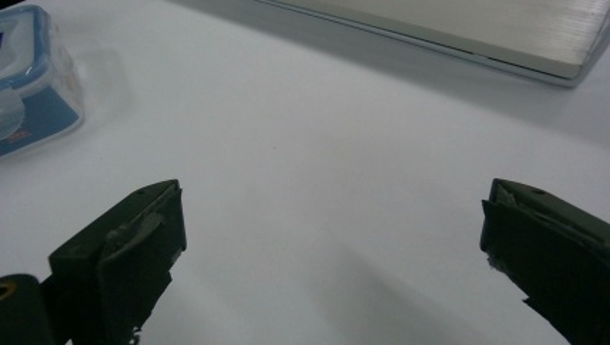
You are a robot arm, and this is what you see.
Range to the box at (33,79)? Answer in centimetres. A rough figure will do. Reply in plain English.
The depth of the box at (33,79) is 19 centimeters.

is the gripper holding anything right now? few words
No, it's empty

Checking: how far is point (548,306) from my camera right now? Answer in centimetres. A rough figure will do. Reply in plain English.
From the viewpoint of this photo, point (548,306) is 7 centimeters away.

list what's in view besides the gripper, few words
blue-lidded plastic container, flat silver object, tabletop

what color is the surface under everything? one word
White

